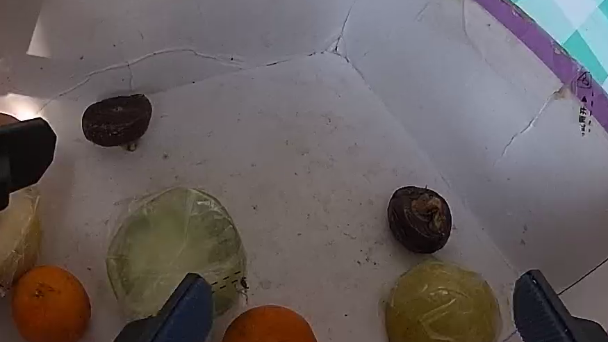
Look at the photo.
<question>For a two-finger grasp, how wide is the dark wrinkled fruit located at (418, 217)? Measure in millimeters.</question>
<answer>approximately 35 mm</answer>
<question>How far are the yellow-green fruit located at (441, 311) and the dark wrinkled fruit located at (418, 217) from each other? Measure in millimeters.</question>
<answer>approximately 56 mm</answer>
